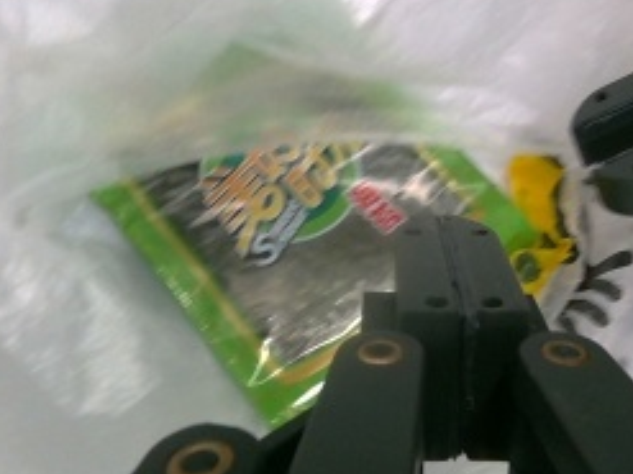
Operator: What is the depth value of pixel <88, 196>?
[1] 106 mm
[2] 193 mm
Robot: 2
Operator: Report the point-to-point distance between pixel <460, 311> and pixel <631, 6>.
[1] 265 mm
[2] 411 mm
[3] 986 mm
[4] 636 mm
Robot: 1
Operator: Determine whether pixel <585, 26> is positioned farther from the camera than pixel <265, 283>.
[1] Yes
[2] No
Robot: 1
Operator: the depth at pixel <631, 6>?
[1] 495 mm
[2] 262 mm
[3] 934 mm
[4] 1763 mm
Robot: 2
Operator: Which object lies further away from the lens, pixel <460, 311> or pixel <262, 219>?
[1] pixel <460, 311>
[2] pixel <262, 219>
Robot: 2
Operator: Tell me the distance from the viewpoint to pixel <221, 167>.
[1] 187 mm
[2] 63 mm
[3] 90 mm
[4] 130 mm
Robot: 1
